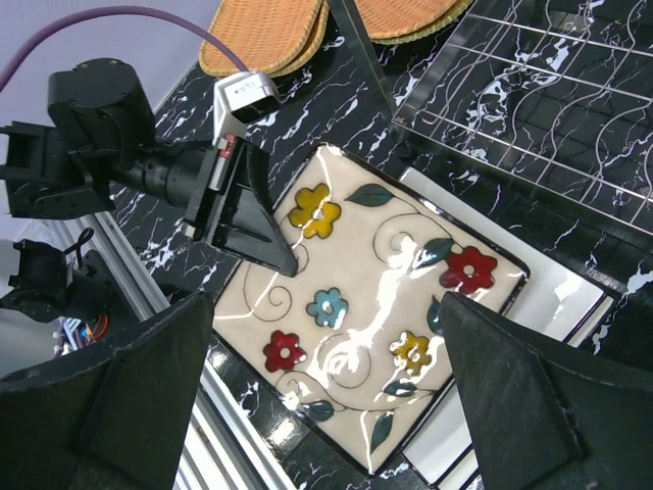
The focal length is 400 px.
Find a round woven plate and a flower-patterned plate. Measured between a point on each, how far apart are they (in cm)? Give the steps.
Round woven plate: at (266, 33), depth ≈ 61.3 cm
Flower-patterned plate: at (343, 336), depth ≈ 34.5 cm
Gap across the image ≈ 42.3 cm
Depth gap = 61.3 − 34.5 = 26.8 cm
Total distance = √(gap across the image² + depth gap²) = √(42.3² + 26.8²) = 50.1 cm
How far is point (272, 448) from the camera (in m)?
0.421
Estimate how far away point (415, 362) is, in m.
0.327
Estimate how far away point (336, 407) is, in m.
0.341
